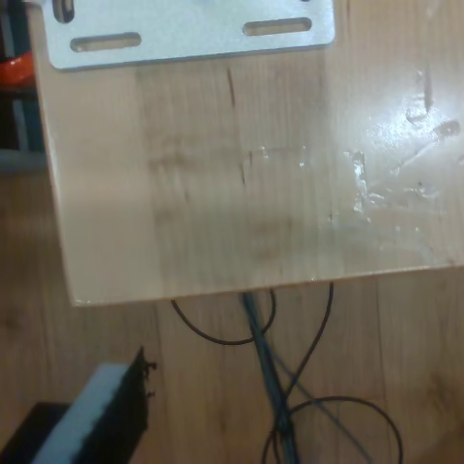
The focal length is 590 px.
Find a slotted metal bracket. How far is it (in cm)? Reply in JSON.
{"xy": [189, 35], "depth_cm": 26.5}
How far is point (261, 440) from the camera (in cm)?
100.2
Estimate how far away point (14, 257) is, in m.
0.940
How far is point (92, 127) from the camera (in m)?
0.272
